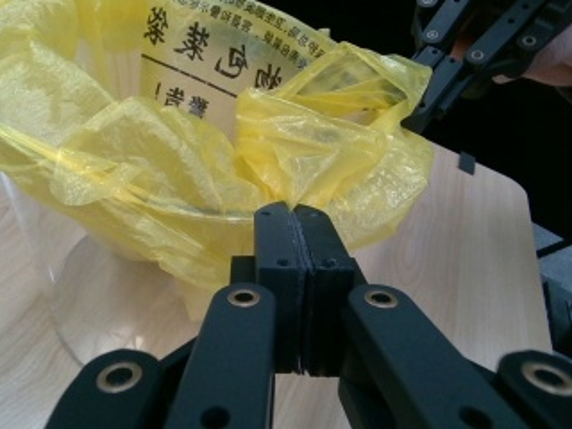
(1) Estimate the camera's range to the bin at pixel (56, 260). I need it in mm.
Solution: 246 mm.
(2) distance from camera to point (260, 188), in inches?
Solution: 5.8 in.
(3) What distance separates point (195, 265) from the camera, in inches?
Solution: 5.1 in.
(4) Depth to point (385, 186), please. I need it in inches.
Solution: 6.4 in.
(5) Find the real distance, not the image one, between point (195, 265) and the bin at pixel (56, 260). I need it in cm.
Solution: 16.9 cm.
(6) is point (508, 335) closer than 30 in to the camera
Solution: Yes.
